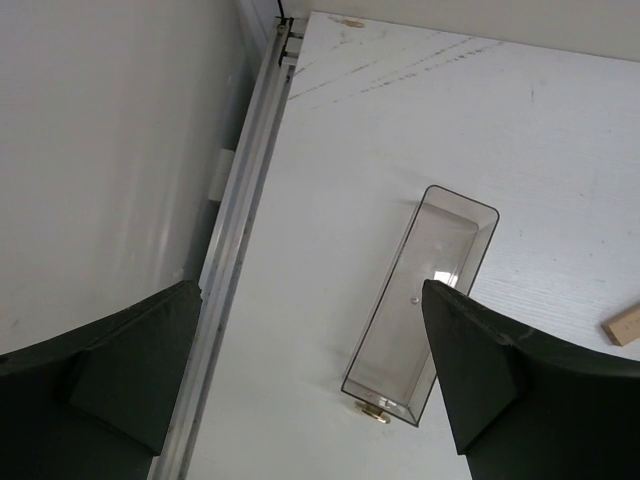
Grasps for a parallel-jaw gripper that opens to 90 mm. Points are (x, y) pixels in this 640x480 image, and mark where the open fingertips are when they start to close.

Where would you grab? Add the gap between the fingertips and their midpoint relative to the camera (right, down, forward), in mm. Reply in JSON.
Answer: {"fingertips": [[378, 431], [385, 386]], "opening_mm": 46, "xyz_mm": [63, 172, 413]}

